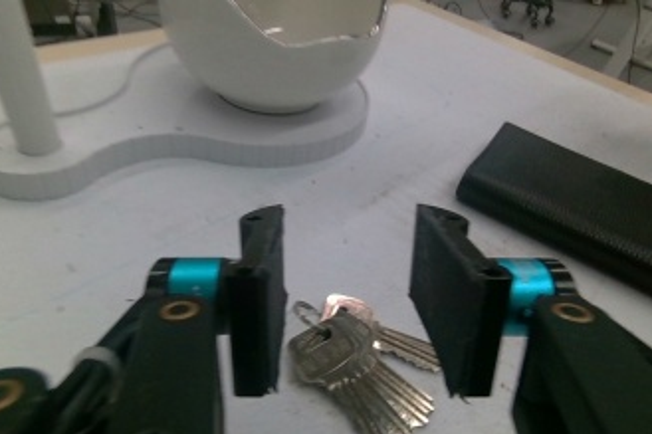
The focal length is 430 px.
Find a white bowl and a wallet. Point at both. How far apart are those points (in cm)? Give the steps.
White bowl: pixel (274, 52), depth ~ 22.3 cm
Wallet: pixel (651, 236), depth ~ 23.5 cm
Difference in the image plane ~ 22.8 cm
Depth difference = 23.5 - 22.3 = 1.2 cm
Distance = sqrt(difference in the image plane**2 + depth difference**2) = sqrt(22.8**2 + 1.2**2) = 22.8 cm
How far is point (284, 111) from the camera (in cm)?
27.3
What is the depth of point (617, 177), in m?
0.28
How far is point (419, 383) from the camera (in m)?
0.17
